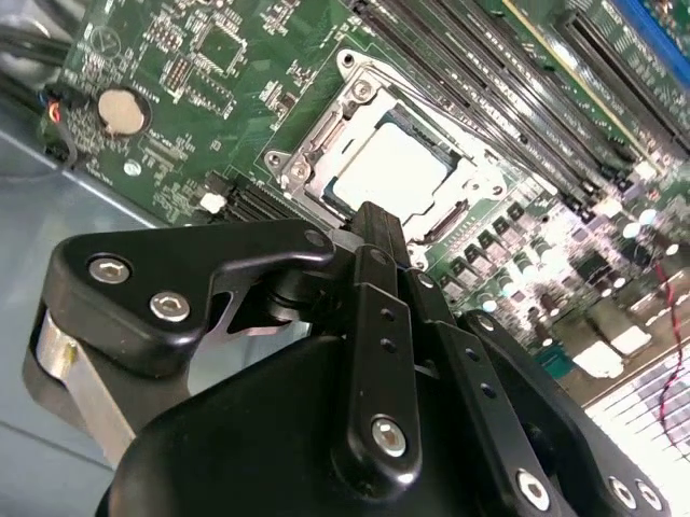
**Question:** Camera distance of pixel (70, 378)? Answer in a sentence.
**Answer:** In camera coordinates, pixel (70, 378) has a depth of 0.074 m.

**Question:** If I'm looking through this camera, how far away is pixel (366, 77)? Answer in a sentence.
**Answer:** The range from the camera to pixel (366, 77) is 0.180 m.

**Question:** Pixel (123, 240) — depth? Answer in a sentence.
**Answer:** Judging by eye, pixel (123, 240) is 0.079 m from the camera.

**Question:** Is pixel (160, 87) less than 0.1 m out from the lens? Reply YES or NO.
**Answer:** NO

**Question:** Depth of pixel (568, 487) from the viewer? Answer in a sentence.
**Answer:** Pixel (568, 487) sits 0.082 m from the camera.

